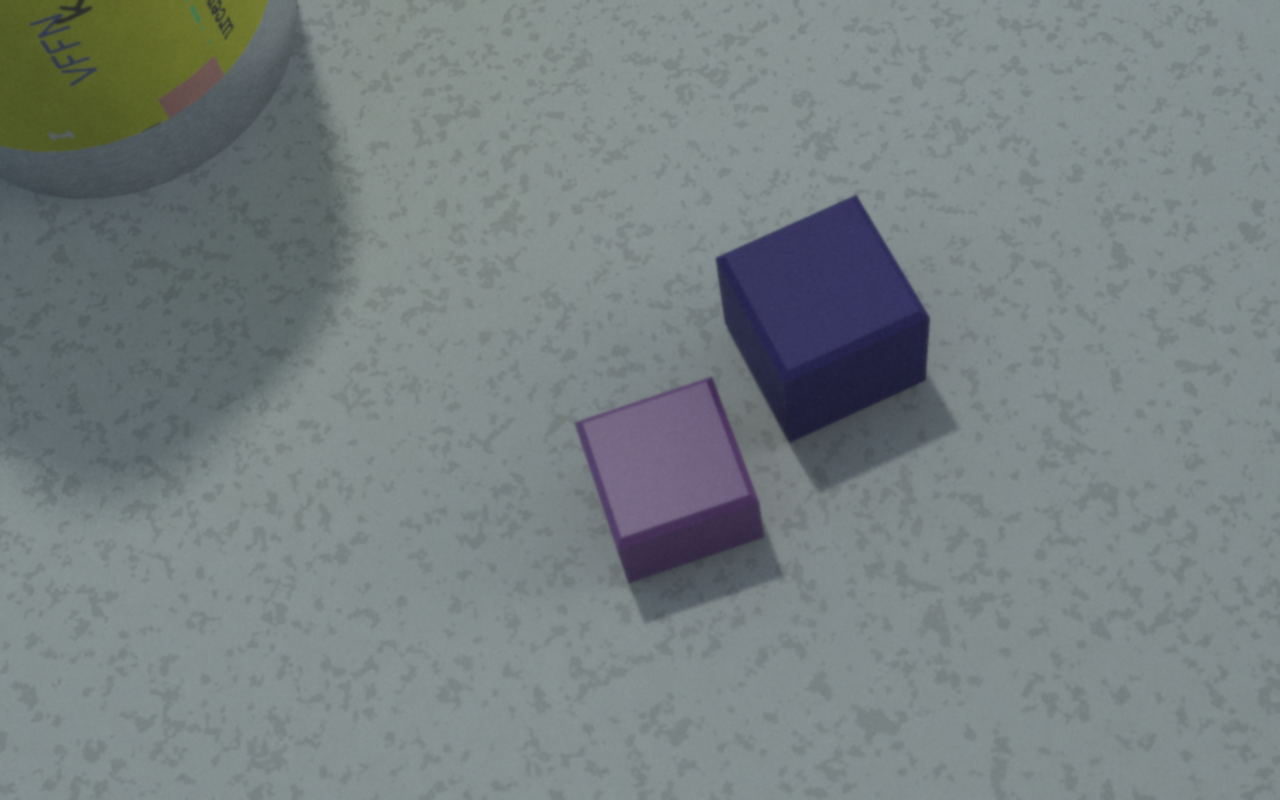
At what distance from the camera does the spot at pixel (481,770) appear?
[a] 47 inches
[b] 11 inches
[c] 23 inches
b

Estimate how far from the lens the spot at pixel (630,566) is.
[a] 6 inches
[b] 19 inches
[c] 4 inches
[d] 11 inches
d

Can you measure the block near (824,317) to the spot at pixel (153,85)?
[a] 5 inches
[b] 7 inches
a

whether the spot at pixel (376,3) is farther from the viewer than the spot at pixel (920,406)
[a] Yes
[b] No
a

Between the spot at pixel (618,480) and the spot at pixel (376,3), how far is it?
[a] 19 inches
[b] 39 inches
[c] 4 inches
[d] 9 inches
c

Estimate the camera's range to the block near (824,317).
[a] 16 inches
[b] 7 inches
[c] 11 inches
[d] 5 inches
c

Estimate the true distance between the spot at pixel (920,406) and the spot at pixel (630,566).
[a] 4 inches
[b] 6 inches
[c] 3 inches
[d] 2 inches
d

